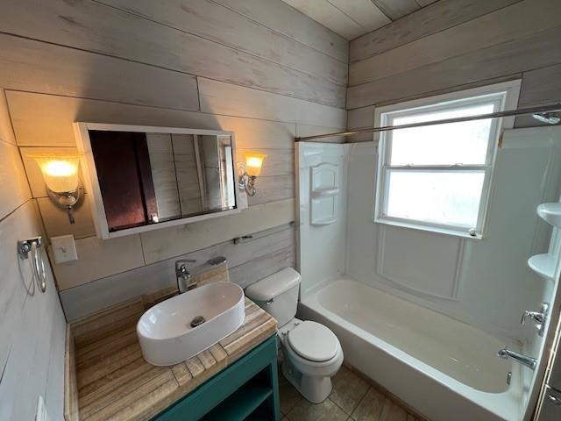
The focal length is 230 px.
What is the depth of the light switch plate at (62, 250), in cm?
96.5
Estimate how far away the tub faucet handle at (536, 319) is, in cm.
109.2
